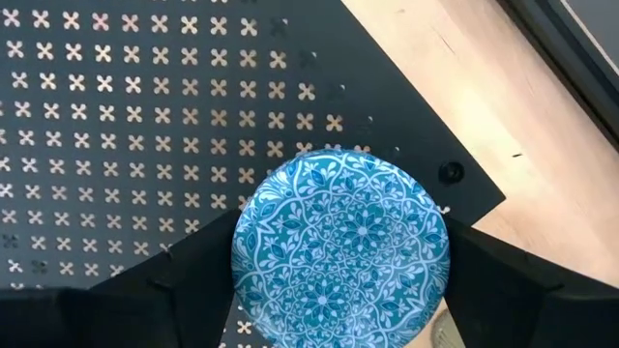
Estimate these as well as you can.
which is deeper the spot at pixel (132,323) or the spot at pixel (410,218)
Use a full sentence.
Comparing the spot at pixel (132,323) with the spot at pixel (410,218), the object at greater depth is the spot at pixel (410,218).

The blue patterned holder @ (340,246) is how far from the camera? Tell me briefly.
The depth of the blue patterned holder @ (340,246) is 8.4cm.

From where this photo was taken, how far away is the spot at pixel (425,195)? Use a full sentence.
From the viewpoint of this photo, the spot at pixel (425,195) is 8.4cm away.

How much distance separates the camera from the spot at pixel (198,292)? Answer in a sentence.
The distance between the camera and the spot at pixel (198,292) comes out to 6.9cm.

